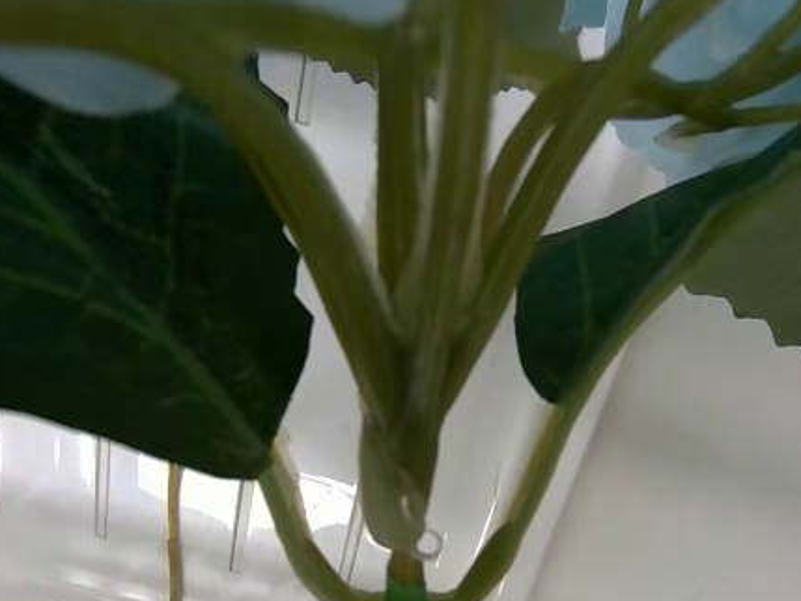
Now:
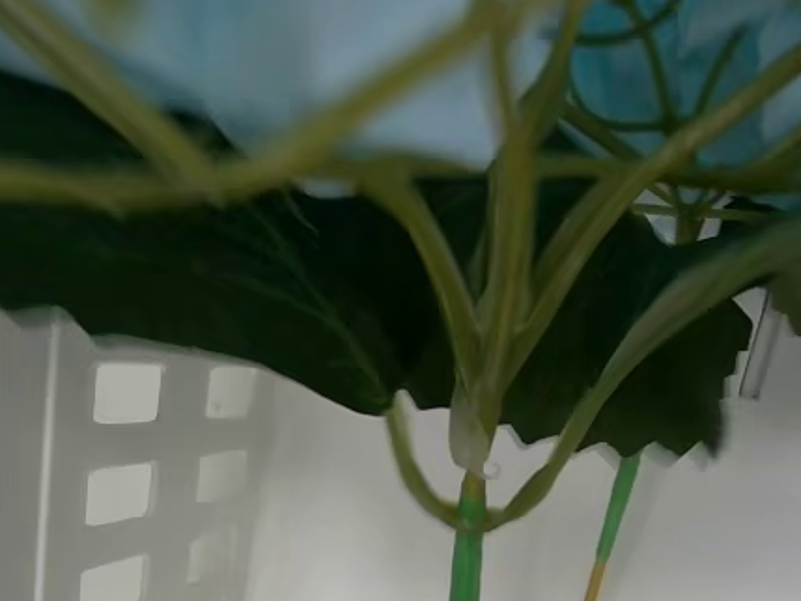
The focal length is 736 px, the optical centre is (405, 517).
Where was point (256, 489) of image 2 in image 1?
out of view
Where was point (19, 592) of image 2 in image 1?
out of view
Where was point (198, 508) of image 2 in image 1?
out of view
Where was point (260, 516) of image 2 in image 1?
out of view
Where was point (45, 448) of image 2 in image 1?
out of view
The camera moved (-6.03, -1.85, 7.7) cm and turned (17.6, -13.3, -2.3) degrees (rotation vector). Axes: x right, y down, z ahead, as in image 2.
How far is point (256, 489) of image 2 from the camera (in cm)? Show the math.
Match in image 1: out of view, so can't triangulate
Depth ~ 24.6 cm
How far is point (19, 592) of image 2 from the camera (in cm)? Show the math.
Match in image 1: out of view, so can't triangulate
Depth ~ 17.3 cm
